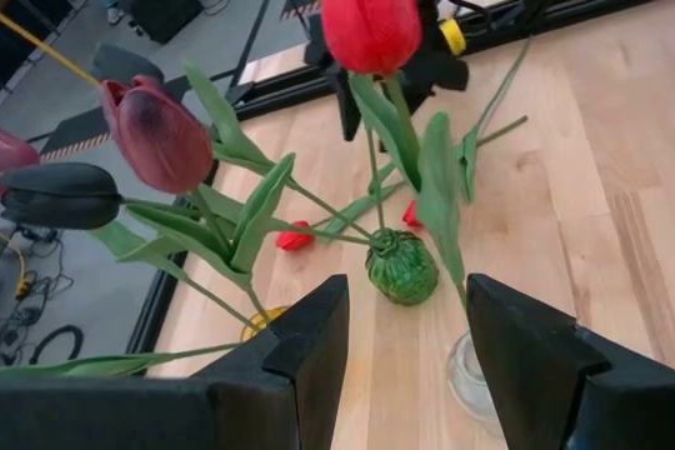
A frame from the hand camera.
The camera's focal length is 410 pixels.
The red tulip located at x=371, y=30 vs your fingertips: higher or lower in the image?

higher

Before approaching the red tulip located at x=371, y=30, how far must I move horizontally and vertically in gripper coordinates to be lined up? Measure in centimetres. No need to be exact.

1 cm to the left; 7 cm up

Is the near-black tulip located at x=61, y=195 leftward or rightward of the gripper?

left

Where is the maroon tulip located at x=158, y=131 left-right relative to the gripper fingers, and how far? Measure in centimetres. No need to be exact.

9 cm to the left

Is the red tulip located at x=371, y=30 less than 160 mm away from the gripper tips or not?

yes

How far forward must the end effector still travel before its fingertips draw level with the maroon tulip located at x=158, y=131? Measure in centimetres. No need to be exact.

5 cm

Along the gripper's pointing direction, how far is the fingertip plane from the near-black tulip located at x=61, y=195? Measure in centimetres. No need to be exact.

8 cm

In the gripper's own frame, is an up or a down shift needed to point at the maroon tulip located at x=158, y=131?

up

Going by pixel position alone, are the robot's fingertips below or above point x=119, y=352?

above

